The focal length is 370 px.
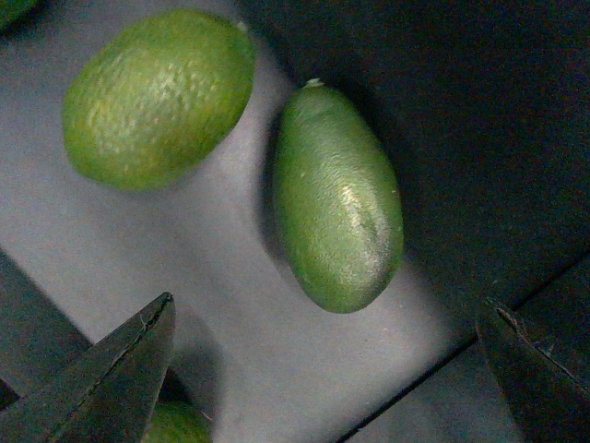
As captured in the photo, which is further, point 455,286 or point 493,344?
point 455,286

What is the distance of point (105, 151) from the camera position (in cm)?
12.1

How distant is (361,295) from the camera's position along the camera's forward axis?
0.490 ft

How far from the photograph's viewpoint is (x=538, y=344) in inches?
3.11

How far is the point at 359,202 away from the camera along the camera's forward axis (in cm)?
13.8

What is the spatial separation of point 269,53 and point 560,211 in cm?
18.9

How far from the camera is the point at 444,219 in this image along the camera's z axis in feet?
0.665

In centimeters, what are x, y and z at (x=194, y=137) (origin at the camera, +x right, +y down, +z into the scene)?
(-3.5, -3.1, 12.9)

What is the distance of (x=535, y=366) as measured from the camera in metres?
0.079

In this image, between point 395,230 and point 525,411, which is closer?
point 525,411

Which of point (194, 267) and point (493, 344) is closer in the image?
point (493, 344)

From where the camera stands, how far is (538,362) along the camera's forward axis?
77mm

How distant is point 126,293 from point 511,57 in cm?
22.9

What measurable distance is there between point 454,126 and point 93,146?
0.169 m

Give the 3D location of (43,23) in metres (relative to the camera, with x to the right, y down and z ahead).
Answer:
(-0.103, -0.083, 0.149)

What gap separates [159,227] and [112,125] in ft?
0.217

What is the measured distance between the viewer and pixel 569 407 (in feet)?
0.233

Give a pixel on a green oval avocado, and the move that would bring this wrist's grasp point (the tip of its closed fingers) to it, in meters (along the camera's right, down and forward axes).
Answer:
(336, 198), offset (0.008, -0.033, 0.037)
